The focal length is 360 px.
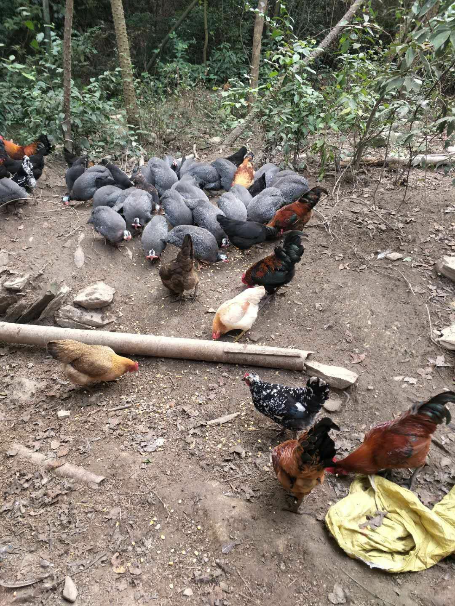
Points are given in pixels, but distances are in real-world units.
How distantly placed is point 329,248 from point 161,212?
3187 millimetres

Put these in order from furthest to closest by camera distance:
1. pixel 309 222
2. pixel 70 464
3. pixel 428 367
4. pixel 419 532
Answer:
pixel 309 222
pixel 428 367
pixel 70 464
pixel 419 532

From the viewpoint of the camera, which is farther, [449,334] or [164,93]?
[164,93]

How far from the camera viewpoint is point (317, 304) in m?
4.78

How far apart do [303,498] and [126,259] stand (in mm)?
4464

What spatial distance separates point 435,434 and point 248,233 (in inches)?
140

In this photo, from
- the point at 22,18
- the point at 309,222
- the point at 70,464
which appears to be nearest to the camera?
the point at 70,464

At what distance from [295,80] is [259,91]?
8.00 feet

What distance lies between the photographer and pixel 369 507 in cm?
275

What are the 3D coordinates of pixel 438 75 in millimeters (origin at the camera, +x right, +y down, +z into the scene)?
(2363, -2542, 4055)

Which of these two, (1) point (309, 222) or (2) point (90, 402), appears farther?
(1) point (309, 222)

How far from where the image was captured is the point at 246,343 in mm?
4383

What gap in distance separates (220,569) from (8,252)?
551cm

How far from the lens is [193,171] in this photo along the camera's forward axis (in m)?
7.27

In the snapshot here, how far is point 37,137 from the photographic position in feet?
25.1

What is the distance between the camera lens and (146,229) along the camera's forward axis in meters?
5.86

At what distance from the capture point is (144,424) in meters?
3.58

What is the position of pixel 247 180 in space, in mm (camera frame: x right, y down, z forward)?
(399, -2399, 7082)

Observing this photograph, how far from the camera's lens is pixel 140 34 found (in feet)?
43.8

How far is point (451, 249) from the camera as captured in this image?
4965mm

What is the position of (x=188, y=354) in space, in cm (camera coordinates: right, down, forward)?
(-44, 59, 412)

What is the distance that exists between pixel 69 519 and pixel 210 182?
244 inches

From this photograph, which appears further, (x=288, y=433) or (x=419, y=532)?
(x=288, y=433)
